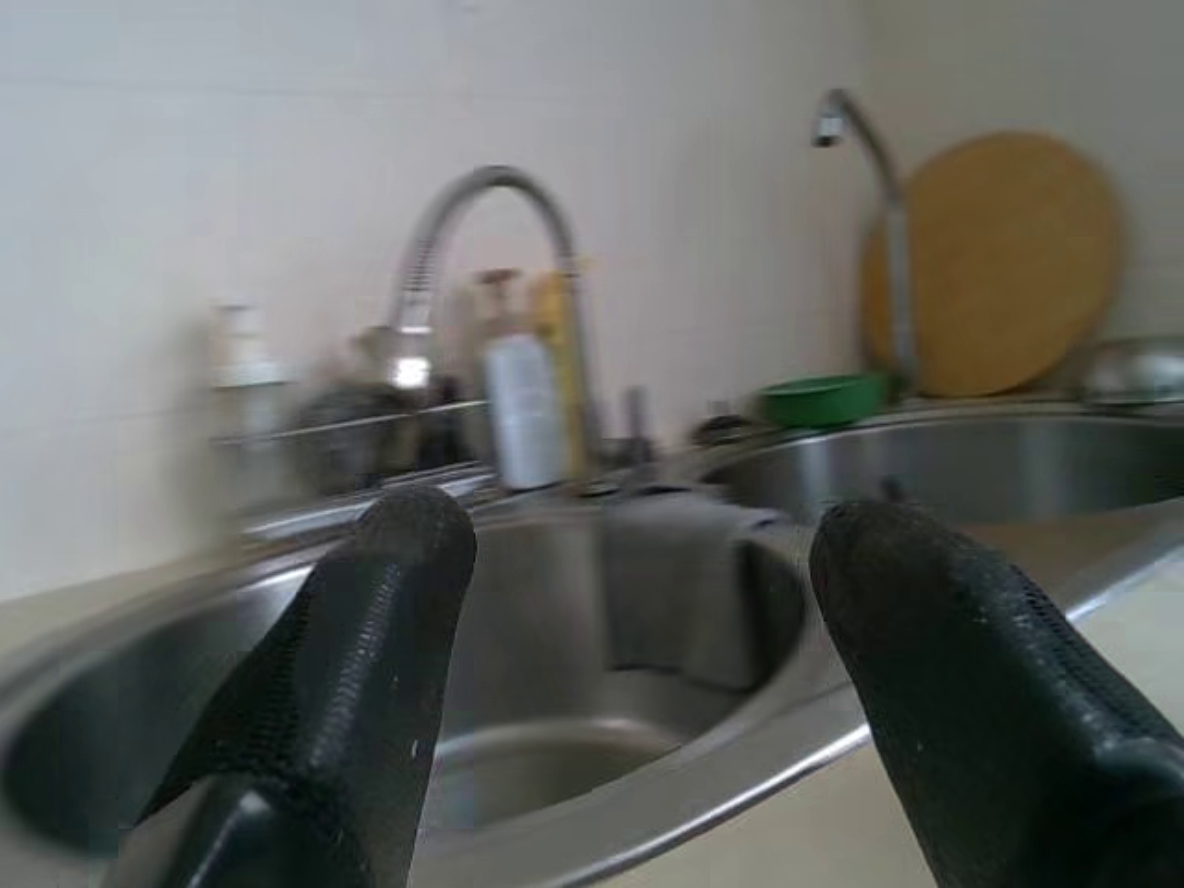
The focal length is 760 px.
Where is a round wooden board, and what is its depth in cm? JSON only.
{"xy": [999, 259], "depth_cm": 83.7}
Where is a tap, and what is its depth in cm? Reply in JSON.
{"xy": [500, 178], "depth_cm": 51.0}
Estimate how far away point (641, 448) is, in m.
0.746
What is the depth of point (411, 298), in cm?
42.7
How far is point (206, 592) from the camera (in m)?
0.466
